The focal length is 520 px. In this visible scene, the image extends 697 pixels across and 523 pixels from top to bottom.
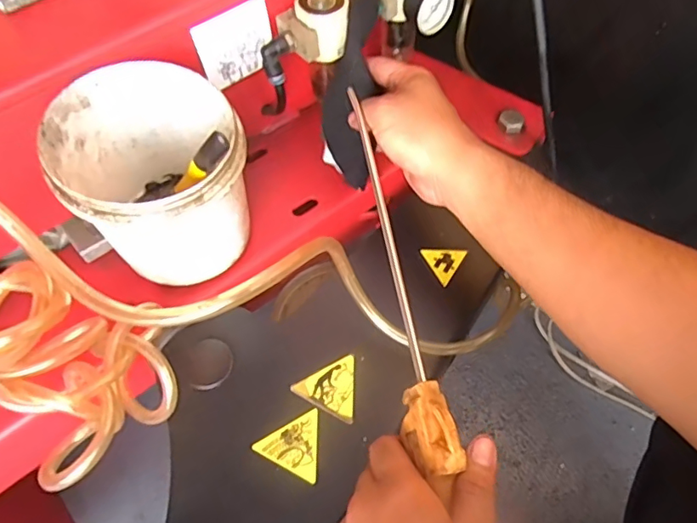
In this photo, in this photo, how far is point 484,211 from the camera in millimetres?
349

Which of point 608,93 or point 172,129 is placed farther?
point 608,93

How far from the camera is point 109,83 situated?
1.292ft

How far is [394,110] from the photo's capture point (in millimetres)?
371

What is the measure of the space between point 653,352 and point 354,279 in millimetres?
202

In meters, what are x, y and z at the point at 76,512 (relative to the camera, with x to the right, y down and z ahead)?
(-0.318, 0.298, 0.634)

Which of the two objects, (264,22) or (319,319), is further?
(319,319)

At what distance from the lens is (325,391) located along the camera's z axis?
1.326 feet

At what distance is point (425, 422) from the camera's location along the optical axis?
0.946 feet

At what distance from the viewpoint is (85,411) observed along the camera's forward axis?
331 millimetres

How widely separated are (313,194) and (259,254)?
0.080 meters

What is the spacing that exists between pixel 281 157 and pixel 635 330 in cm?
35.6

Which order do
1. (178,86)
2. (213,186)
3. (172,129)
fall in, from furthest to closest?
(172,129) → (178,86) → (213,186)

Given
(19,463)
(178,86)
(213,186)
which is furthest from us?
(19,463)

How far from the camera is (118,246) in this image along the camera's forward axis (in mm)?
409

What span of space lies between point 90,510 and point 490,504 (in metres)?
0.561

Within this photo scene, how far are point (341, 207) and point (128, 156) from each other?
0.176 meters

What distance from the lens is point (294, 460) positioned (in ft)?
1.248

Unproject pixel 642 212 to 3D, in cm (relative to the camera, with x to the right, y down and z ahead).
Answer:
(33.7, -5.6, 56.8)

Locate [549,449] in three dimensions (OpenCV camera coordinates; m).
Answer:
(0.268, 0.250, 0.652)

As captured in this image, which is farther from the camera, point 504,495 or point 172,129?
point 504,495

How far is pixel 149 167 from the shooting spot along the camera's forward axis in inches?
18.17

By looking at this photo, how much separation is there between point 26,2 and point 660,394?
1.628ft
